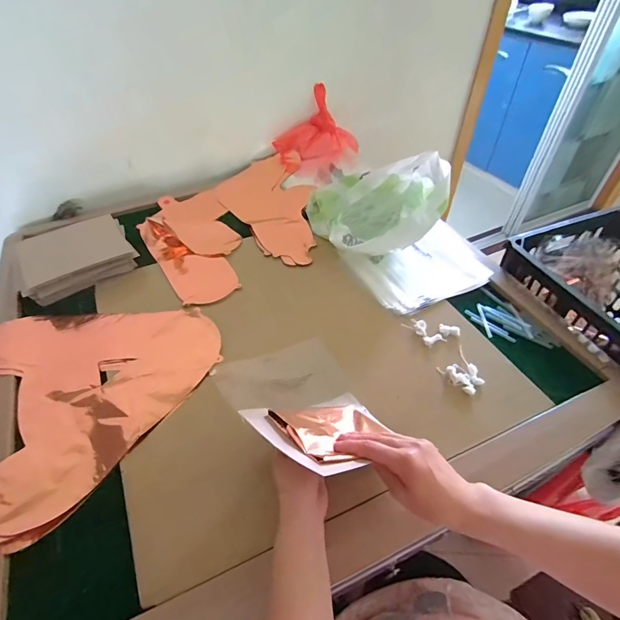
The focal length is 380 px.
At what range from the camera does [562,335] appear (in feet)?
2.164

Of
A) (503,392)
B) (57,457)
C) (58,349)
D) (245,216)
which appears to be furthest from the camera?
(245,216)

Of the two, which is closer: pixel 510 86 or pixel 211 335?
pixel 211 335

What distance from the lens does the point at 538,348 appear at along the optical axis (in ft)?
2.132

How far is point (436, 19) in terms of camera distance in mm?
1218

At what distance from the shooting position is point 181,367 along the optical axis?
598 millimetres

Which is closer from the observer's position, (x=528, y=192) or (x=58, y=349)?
(x=58, y=349)

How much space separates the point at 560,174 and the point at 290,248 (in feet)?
6.468

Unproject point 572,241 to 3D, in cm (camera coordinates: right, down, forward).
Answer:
(55.8, -14.4, 84.6)

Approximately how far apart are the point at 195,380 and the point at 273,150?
790 mm

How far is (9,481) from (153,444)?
0.183 metres

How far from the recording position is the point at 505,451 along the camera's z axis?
65.4cm

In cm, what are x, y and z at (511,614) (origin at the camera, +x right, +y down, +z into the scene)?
(26.7, 40.5, 49.3)

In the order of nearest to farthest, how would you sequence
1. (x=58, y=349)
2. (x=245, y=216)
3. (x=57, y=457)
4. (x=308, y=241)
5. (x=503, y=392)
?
(x=57, y=457) → (x=503, y=392) → (x=58, y=349) → (x=308, y=241) → (x=245, y=216)

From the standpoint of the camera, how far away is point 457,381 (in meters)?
0.578

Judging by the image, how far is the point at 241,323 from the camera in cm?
66.1

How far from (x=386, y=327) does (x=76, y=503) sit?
1.709ft

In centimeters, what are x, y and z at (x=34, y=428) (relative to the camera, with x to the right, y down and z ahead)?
(-39.7, 17.1, 51.8)

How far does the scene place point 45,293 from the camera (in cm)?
69.4

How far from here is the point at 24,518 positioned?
435mm

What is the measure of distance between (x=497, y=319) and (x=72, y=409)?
70.6cm

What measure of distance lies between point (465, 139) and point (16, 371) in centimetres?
150.5

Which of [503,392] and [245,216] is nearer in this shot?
[503,392]
